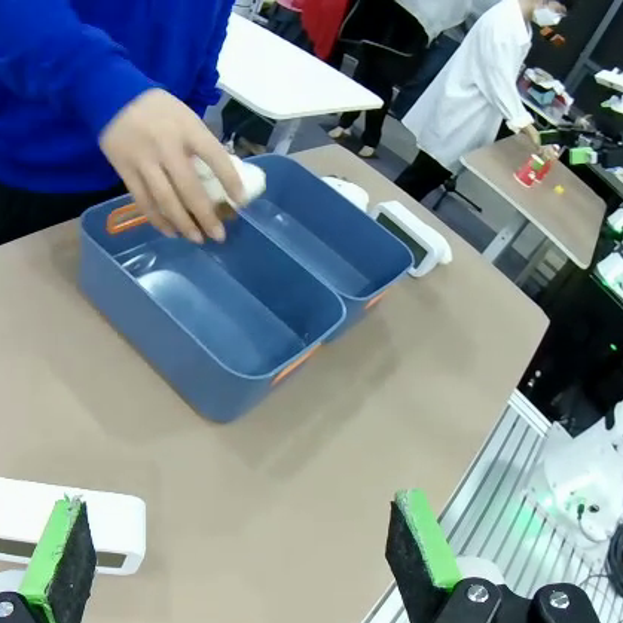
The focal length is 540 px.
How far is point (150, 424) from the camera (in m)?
0.538
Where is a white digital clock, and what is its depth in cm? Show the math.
Pixel: (425, 244)
Edges: (391, 201), (434, 267)
Apparent span = √((434 - 391)² + (267 - 201)²) = 79 px
True span ≈ 13.5 cm
Depth = focal length · true span / apparent span = 540 · 13.5 / 79 = 92.3 cm
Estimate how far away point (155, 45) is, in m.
0.628
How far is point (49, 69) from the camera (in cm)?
43.8
